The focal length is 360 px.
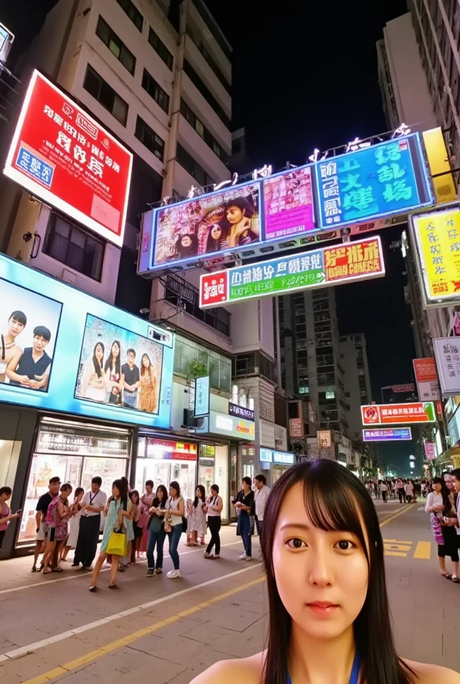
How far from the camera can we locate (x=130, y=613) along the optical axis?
17.2ft

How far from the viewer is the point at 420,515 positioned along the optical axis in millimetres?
18877

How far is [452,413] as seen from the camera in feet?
65.3

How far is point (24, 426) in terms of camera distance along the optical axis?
9961 mm

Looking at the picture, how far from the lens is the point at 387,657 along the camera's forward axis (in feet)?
3.63

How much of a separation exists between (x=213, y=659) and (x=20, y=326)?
897 centimetres

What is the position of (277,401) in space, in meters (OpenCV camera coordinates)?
(3.32, 4.20, 25.31)

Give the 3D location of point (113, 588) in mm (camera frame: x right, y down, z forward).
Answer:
(-2131, 4503, 6495)

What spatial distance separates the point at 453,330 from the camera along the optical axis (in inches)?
614

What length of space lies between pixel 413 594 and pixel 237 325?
680 inches

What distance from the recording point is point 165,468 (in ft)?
49.3

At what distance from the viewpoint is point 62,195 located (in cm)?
1125

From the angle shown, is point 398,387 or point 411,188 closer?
point 411,188

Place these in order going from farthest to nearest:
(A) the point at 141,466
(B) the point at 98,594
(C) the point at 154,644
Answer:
(A) the point at 141,466
(B) the point at 98,594
(C) the point at 154,644

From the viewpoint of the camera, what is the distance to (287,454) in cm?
2426

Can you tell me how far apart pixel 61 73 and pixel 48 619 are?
19145mm

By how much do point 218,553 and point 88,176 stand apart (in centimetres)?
1254

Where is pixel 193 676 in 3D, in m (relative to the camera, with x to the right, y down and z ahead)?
(-0.35, 3.22, 3.41)

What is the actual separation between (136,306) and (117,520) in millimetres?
11247

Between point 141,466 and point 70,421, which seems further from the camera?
point 141,466

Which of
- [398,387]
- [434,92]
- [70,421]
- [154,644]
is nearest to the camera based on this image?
[154,644]

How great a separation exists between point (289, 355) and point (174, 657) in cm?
6317

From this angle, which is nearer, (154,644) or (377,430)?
(154,644)
